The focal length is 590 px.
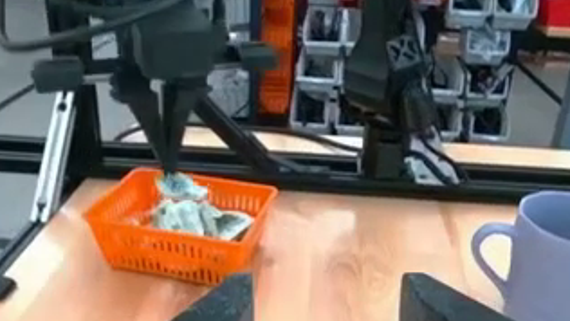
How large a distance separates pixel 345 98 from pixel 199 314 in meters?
0.592

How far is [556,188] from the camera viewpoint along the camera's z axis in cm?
70.1

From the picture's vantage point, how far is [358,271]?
54.4cm

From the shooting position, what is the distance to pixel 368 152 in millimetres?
686

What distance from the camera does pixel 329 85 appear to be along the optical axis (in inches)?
93.23

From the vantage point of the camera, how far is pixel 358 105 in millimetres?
659

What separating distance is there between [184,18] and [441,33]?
6.596 ft

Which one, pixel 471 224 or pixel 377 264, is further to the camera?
pixel 471 224

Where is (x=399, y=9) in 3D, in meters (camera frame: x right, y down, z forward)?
(0.117, -0.153, 0.611)

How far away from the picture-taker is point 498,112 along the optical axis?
90.15 inches

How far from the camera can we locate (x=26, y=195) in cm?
241.4

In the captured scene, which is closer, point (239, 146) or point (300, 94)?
point (239, 146)

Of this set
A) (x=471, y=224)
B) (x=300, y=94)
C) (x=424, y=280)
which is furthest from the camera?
(x=300, y=94)

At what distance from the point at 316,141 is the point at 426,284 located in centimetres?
72.6

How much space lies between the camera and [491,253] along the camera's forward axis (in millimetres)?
580

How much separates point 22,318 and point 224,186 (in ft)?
0.715

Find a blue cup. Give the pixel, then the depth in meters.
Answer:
[567, 269], 0.426 meters

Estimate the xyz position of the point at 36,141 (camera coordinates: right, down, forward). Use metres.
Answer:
(-0.316, -0.024, 0.735)
